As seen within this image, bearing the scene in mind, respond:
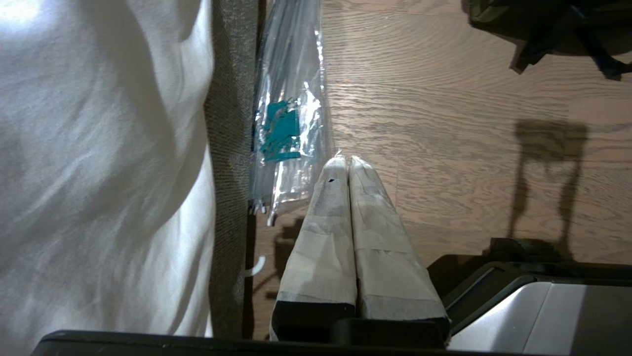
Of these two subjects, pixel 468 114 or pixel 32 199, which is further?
pixel 468 114

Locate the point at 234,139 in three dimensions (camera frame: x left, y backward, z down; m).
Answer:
(0.098, -0.383, -0.053)

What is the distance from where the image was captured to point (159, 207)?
0.221 m

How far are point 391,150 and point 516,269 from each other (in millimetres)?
290

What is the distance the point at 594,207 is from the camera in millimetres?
592

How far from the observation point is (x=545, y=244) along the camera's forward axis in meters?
0.597

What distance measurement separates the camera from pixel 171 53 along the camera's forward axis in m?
0.216

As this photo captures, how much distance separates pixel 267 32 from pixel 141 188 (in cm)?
44.4

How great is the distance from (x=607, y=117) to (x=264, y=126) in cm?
62.2

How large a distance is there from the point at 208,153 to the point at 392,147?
39.8 centimetres

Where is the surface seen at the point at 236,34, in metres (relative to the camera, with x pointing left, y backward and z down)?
(0.092, -0.368, -0.173)

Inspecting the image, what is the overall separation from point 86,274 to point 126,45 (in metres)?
0.121

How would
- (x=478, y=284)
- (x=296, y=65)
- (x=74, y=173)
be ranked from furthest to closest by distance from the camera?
(x=296, y=65) > (x=478, y=284) > (x=74, y=173)

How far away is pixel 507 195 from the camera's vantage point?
59.4 centimetres

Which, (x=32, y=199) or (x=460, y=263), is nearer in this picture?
(x=32, y=199)

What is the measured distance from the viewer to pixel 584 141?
23.07 inches

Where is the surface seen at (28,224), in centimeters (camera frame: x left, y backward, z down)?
(11.2, -12.4, 1.6)

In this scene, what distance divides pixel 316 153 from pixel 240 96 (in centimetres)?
17.3

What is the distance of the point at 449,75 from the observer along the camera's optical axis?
1.921 ft

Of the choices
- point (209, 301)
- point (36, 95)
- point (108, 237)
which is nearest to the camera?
point (36, 95)

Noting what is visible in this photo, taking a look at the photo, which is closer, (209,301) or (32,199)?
(32,199)

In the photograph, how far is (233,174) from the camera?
39.1 cm

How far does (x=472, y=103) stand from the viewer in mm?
587
